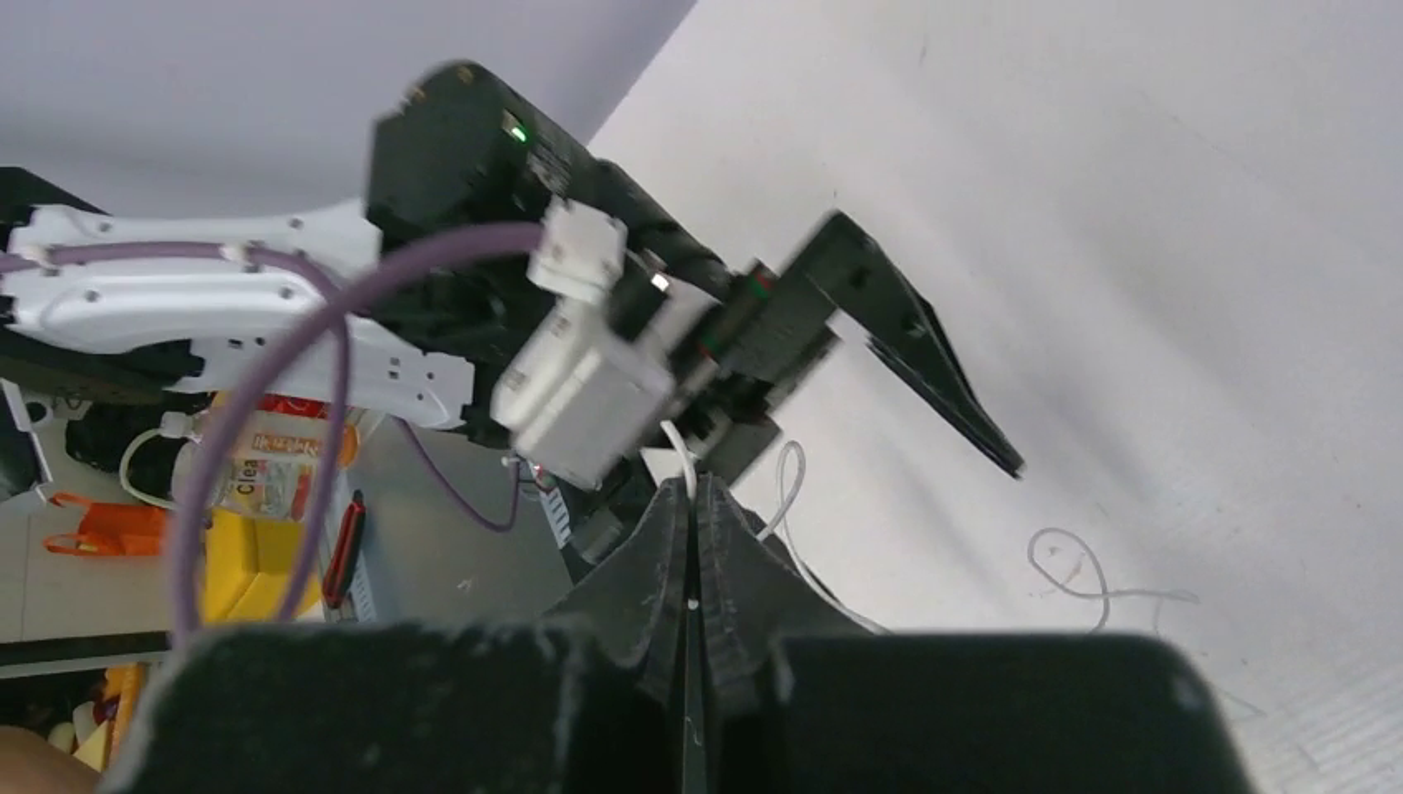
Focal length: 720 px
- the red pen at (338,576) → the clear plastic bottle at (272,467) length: 17.4 cm
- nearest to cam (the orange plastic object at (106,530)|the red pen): The red pen
